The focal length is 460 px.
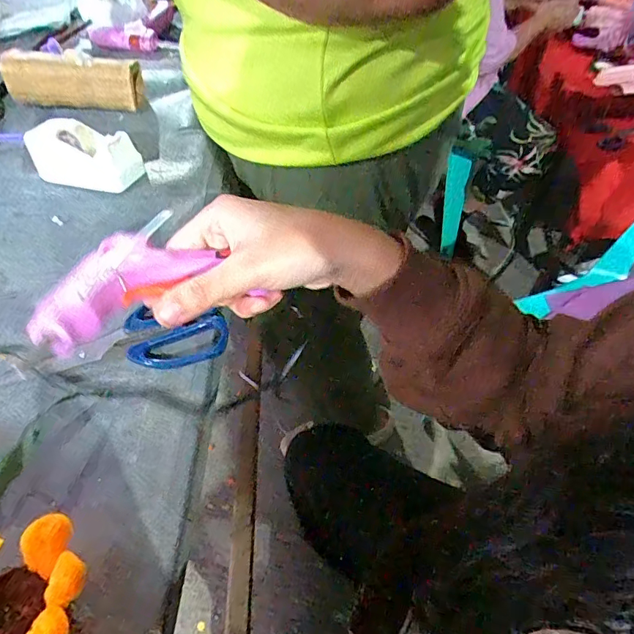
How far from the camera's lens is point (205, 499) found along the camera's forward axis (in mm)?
1003

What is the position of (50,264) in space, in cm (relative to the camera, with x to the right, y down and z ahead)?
(-23.7, -4.6, 40.5)

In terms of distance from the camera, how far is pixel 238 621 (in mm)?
768

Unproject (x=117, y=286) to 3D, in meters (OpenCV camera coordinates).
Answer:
(-0.108, -0.016, 0.248)

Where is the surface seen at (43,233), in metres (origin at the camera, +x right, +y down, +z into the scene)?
(-0.254, -0.078, 0.424)

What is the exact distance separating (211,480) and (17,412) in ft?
2.50

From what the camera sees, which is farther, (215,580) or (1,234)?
(215,580)

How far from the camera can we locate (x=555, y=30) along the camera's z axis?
4.038 ft

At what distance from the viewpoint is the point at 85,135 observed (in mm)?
433

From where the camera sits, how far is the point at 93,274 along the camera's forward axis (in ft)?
0.80

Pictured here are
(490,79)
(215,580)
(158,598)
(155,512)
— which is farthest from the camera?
(490,79)

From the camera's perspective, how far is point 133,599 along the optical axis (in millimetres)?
249

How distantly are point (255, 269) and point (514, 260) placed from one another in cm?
132.7

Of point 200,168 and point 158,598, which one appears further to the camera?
point 200,168

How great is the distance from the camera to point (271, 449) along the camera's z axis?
40.27 inches

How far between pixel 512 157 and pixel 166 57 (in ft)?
2.75

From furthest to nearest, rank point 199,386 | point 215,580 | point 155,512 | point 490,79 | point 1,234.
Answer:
1. point 490,79
2. point 215,580
3. point 1,234
4. point 199,386
5. point 155,512

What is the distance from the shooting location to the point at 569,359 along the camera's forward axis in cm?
32.4

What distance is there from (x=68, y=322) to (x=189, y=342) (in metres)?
0.13

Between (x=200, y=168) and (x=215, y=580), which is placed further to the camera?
(x=215, y=580)

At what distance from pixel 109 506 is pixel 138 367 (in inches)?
3.93

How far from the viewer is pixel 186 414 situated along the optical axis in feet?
1.05

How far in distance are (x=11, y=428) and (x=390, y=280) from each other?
275 mm
